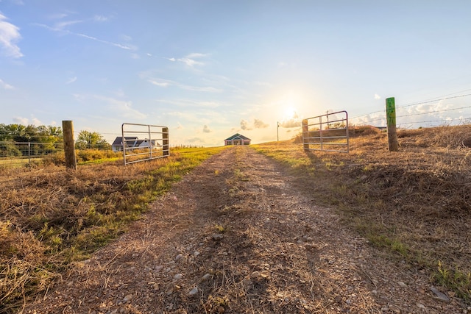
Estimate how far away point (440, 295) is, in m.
1.77
